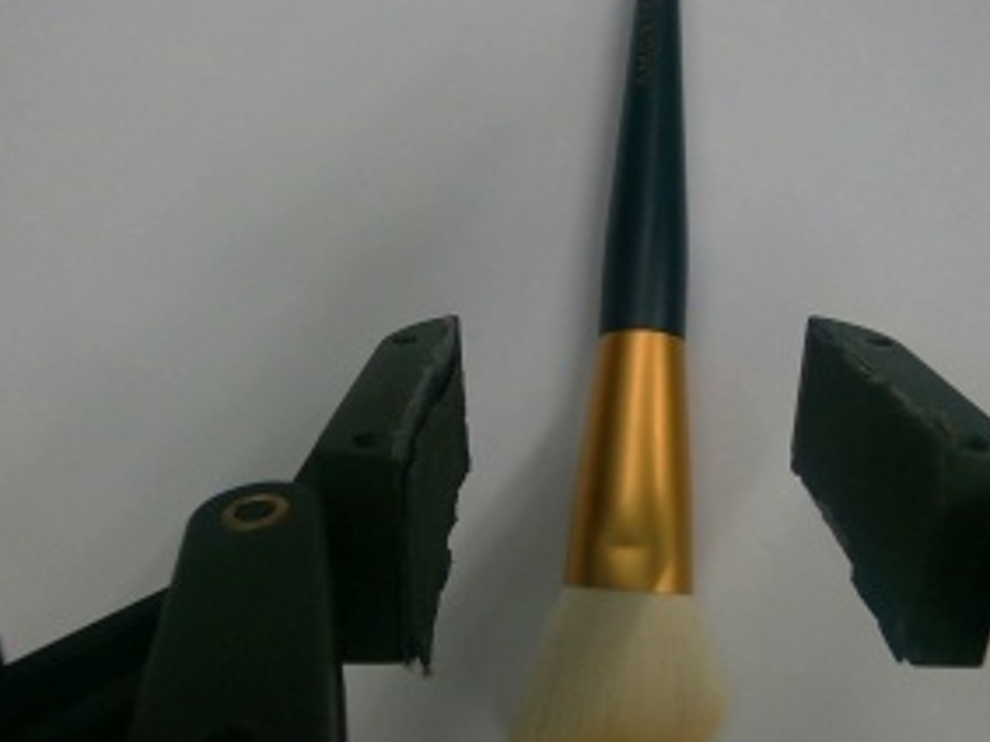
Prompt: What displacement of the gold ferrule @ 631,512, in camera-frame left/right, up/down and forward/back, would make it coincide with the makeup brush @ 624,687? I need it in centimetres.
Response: left 0.2 cm, then down 2.6 cm, then back 1.1 cm

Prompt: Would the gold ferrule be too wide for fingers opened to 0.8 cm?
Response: yes

